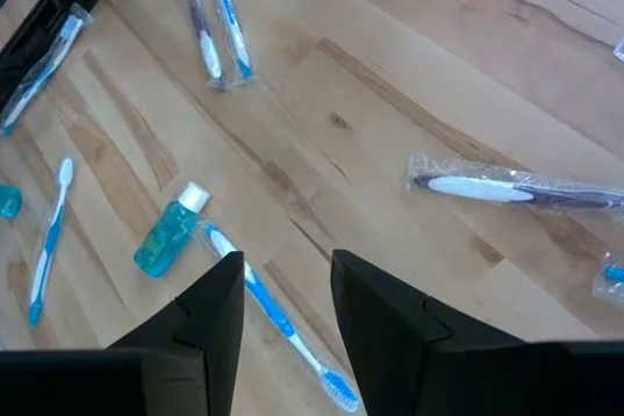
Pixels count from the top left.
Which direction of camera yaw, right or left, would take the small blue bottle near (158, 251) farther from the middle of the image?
right

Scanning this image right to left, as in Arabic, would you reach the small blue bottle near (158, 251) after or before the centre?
after

